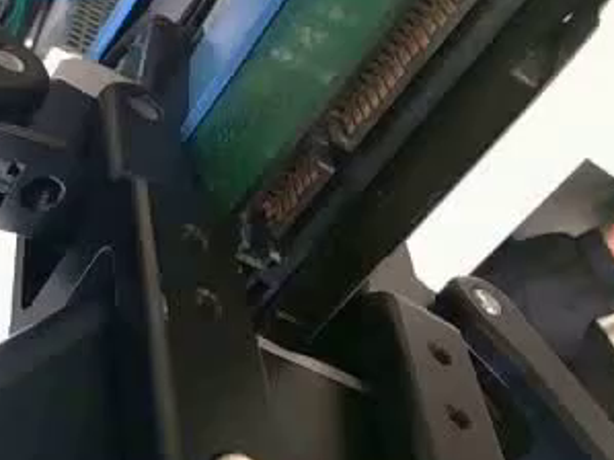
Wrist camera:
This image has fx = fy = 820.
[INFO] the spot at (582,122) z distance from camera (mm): 550
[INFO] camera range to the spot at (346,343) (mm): 113
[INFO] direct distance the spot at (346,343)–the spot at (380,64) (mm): 38
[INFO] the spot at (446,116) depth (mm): 99
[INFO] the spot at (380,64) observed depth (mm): 100
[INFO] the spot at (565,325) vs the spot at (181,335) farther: spot at (565,325)
